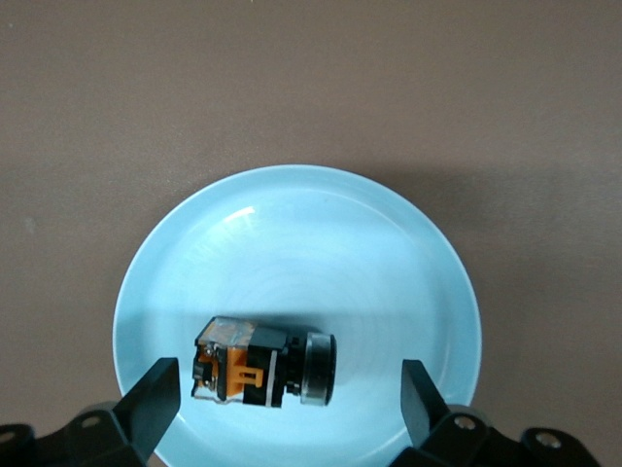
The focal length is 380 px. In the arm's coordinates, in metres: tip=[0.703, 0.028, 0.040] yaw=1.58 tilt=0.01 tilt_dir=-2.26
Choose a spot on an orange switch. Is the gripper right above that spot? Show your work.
Orange switch: at (263, 362)
Going straight down, the gripper lands at: (292, 368)
Gap right in the picture ~ -0.013 m
Gap up in the picture ~ 0.005 m
Picture right, in the arm's axes = (cos(yaw), sin(yaw)) = (cos(1.58), sin(1.58)) = (-0.009, 1.000)
Picture up, in the arm's axes = (-sin(yaw), cos(yaw)) = (-1.000, -0.009)
Move = gap right * picture right + gap up * picture up = -0.013 * (-0.009, 1.000) + 0.005 * (-1.000, -0.009) = (-0.005, -0.013) m
Target = tip + move = (0.703, 0.028) + (-0.005, -0.013) = (0.698, 0.015) m
Length of the move = sqrt((-0.005)**2 + (-0.013)**2) = 0.014 m
Lined up (within 0.02 m)? 0.014 < 0.02, so yes
